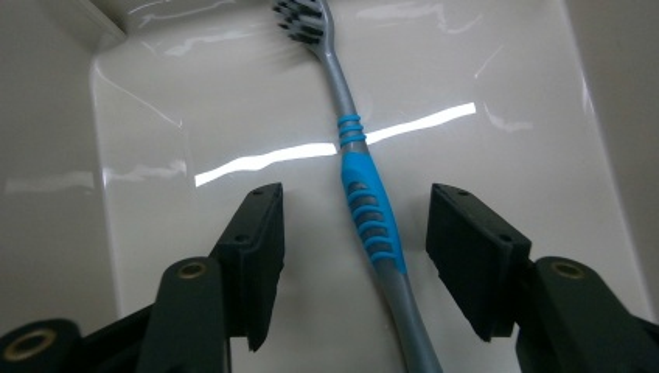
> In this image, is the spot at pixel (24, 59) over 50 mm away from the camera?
yep
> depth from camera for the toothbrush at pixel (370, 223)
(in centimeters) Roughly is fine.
10 cm
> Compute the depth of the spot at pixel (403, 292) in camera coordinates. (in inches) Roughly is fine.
4 in
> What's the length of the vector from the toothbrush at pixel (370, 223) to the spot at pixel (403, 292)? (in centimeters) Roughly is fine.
2 cm
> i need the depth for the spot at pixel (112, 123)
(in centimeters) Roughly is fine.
12 cm
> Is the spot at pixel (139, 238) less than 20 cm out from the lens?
yep
